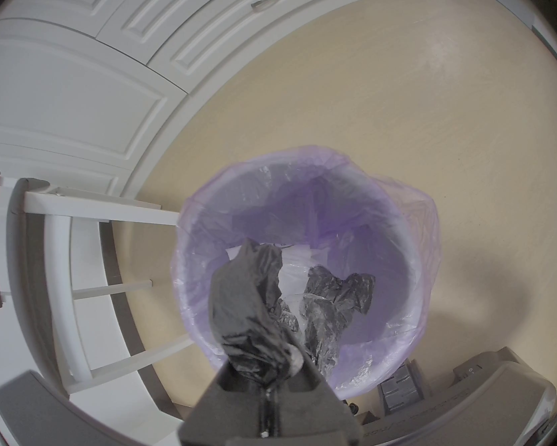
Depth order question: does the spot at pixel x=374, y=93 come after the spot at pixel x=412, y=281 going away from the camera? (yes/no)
Yes

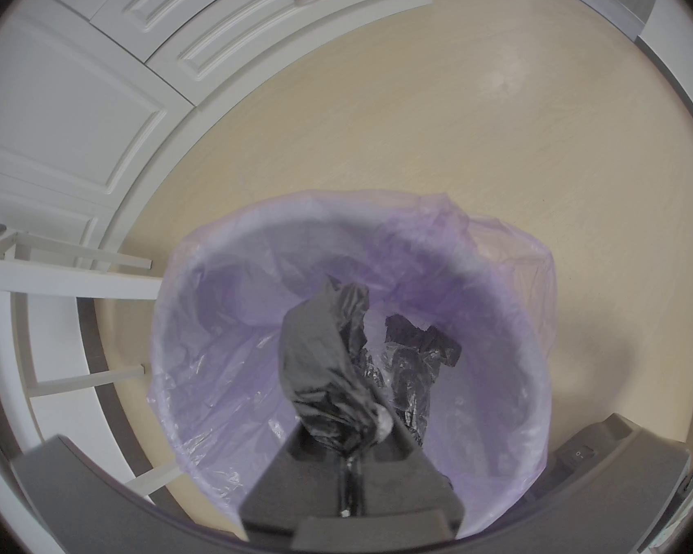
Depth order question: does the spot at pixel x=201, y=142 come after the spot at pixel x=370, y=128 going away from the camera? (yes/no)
Yes

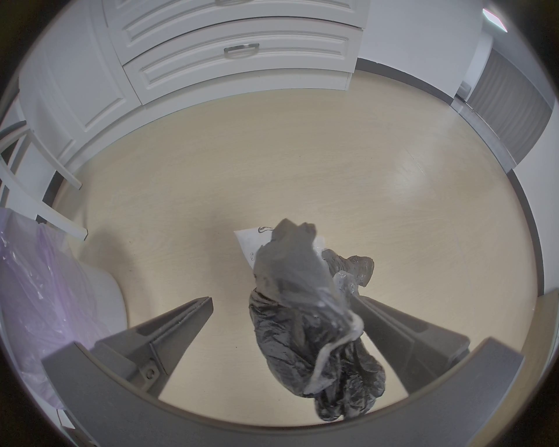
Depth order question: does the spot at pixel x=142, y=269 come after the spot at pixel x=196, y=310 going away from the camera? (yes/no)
Yes

